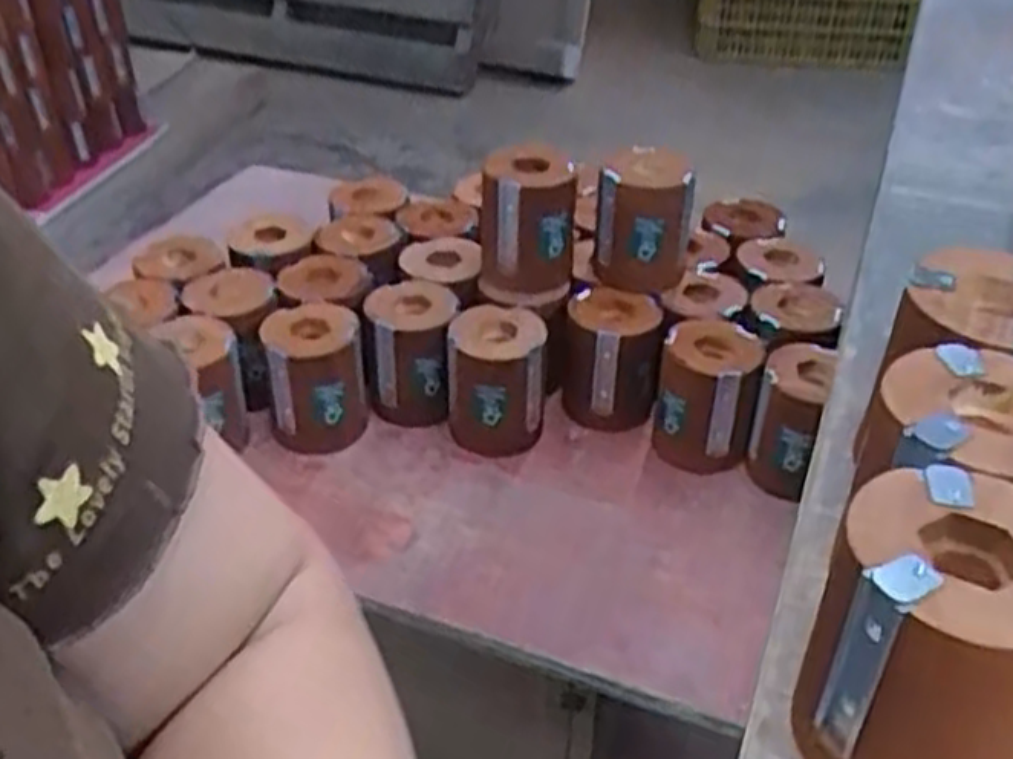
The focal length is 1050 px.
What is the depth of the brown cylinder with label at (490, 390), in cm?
86.9
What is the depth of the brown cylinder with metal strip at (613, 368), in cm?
90.1
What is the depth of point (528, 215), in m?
0.842
